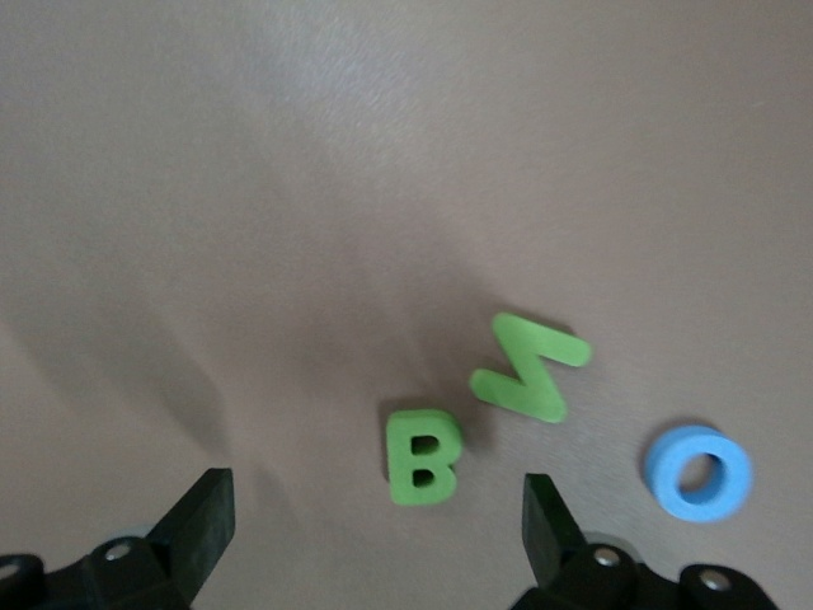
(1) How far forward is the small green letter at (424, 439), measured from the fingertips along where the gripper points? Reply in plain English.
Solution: Moving straight along its axis, the tool tip reaches the level of the small green letter at (424, 439) after 0.006 meters.
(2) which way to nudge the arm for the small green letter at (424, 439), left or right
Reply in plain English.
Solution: Relative to my fingers, the small green letter at (424, 439) is on my right.
